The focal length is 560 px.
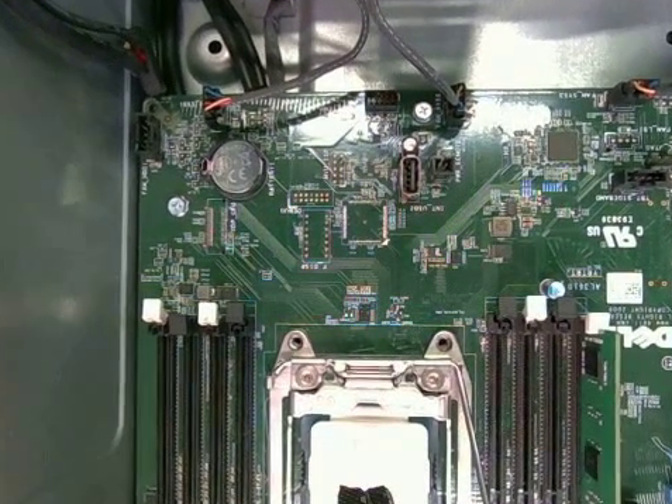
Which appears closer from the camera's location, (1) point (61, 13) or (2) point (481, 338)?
(1) point (61, 13)

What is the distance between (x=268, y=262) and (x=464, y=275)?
0.244ft

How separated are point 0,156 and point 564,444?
0.202 m

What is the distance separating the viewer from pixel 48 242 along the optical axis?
16.4 centimetres

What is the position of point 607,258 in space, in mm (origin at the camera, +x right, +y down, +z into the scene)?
(101, 2, 207)

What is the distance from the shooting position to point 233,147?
214 millimetres

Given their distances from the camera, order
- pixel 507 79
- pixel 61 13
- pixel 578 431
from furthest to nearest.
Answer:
pixel 507 79
pixel 578 431
pixel 61 13

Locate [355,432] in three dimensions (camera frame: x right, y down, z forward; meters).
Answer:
(0.007, 0.066, 0.200)

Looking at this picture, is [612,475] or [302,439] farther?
[302,439]

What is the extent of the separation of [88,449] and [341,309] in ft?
0.332

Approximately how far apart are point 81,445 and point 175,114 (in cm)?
12.7

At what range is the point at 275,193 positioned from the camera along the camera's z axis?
0.710ft

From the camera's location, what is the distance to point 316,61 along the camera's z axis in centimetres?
23.4

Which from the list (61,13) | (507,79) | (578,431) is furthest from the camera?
(507,79)

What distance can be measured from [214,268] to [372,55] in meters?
0.107

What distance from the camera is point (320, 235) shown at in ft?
0.702

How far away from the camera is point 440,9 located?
23.1 cm

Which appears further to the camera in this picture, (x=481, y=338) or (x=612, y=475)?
(x=481, y=338)

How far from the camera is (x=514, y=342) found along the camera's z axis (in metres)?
0.203

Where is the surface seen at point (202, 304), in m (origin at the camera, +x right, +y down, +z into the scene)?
(-0.047, 0.019, 0.196)

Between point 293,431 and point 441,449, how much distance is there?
2.16 inches

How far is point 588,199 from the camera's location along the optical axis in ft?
0.684

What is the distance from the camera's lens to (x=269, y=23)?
0.236 m
